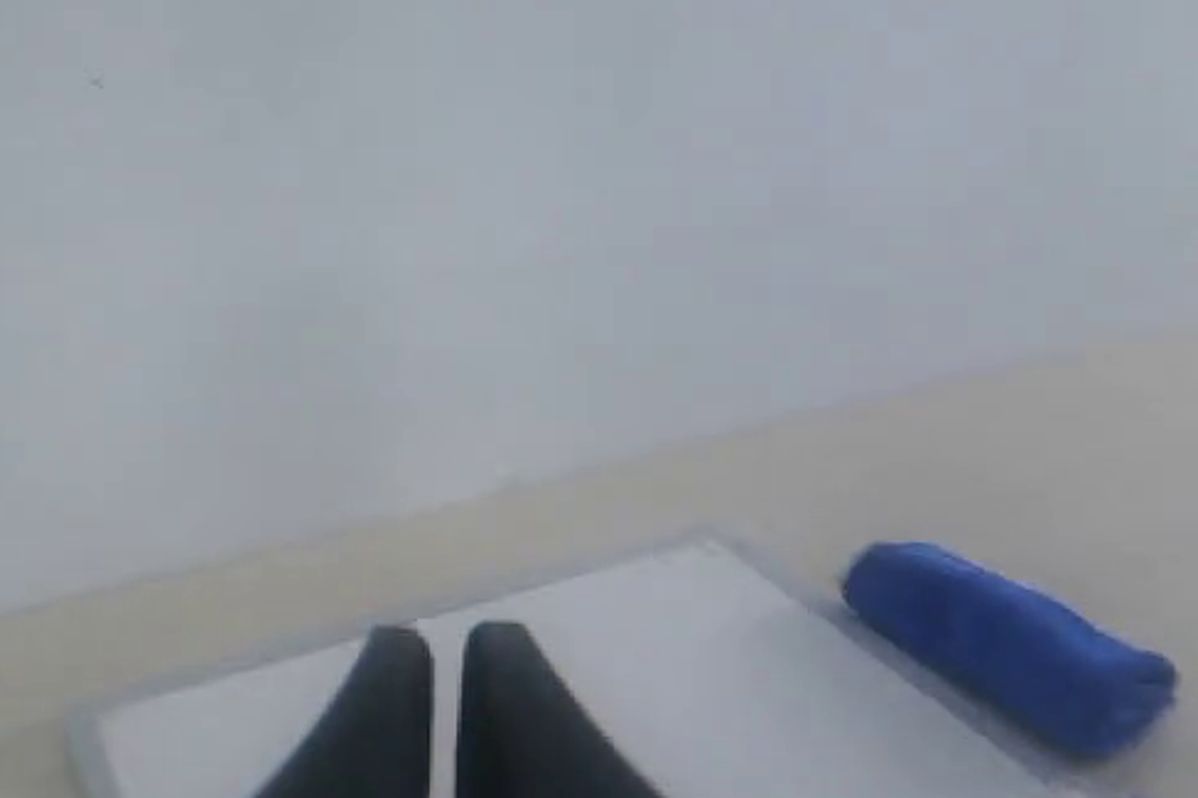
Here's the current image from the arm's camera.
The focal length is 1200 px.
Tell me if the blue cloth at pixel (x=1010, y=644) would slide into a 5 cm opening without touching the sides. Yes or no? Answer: No
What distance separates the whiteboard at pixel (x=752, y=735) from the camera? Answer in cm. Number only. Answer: 57.5
